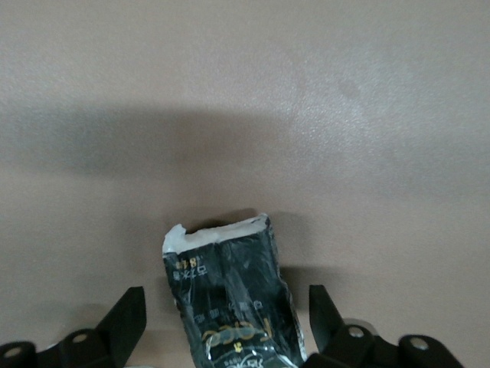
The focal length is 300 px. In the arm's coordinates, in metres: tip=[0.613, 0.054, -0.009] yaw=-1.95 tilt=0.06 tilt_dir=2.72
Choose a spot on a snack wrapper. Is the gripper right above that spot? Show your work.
Snack wrapper: pixel (230, 303)
Where the gripper would land: (227, 293)
Error right in the picture ≈ 0.004 m
Error up in the picture ≈ 0.017 m, ignoring height (the point only appears below the landing spot because of the viewpoint)
Picture right, in the arm's axes = (cos(yaw), sin(yaw)) = (cos(-1.95), sin(-1.95)) = (-0.370, -0.929)
Picture up, in the arm's axes = (-sin(yaw), cos(yaw)) = (0.929, -0.370)
Move = error right × picture right + error up × picture up = 0.004 × (-0.370, -0.929) + 0.017 × (0.929, -0.370) = (0.014, -0.010) m
Target = tip + move = (0.613, 0.054) + (0.014, -0.010) = (0.627, 0.044) m
Length of the move = √(0.014² + (-0.010)²) = 0.017 m
Lined up (within 0.02 m)? 0.017 < 0.02, so yes
